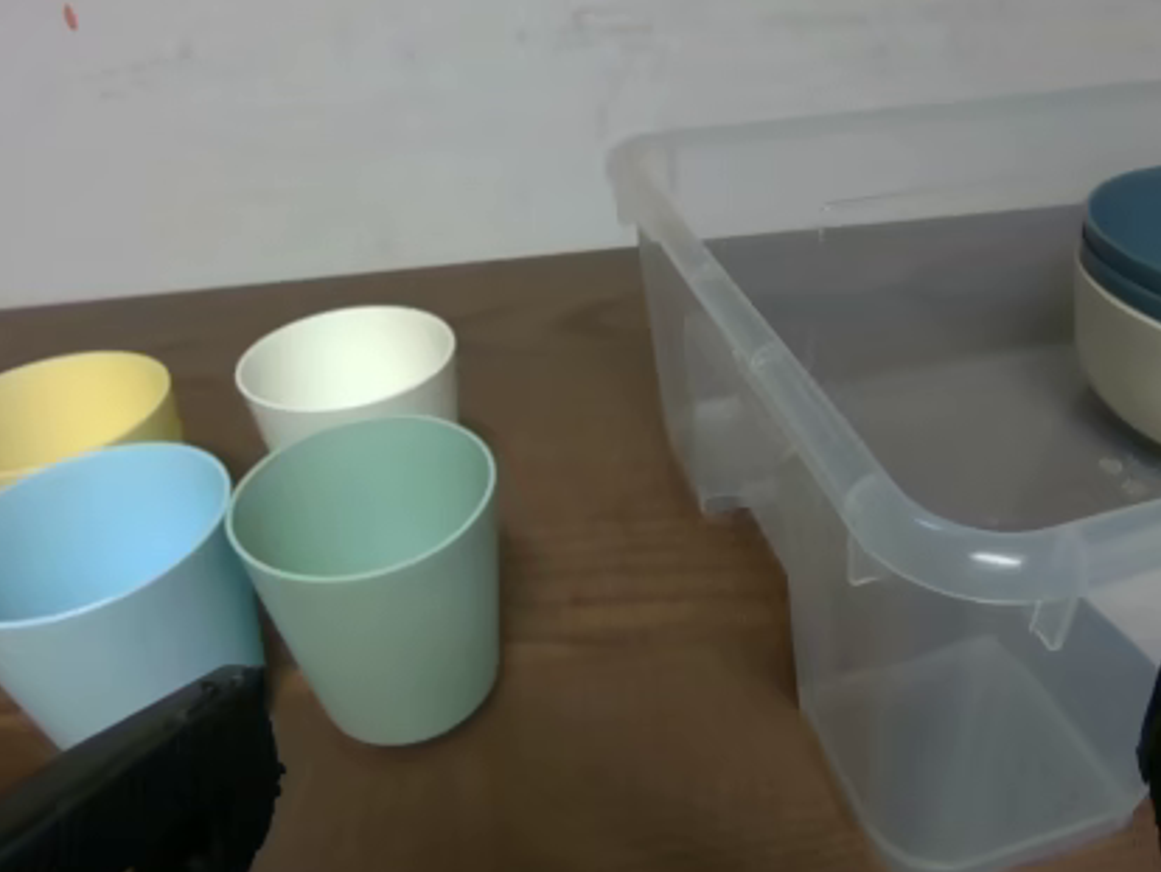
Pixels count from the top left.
<question>how wide would u say the pale green cup at <363, 522> is</question>
<answer>Around 2.7 inches, I'd say.</answer>
<question>How much distance separates the camera from the light blue cup at <88, 618>?</question>
<answer>Somewhere near 9.1 inches.</answer>
<question>I need the actual distance from the light blue cup at <88, 618> to the container at <1016, 553>, not the on-screen one.</question>
<answer>Roughly 8.9 inches in a straight line.</answer>
<question>Is the container at <1016, 553> nearer to the camera than the yellow cup at <77, 402>, or the other way round?</question>
<answer>The container is closer.</answer>
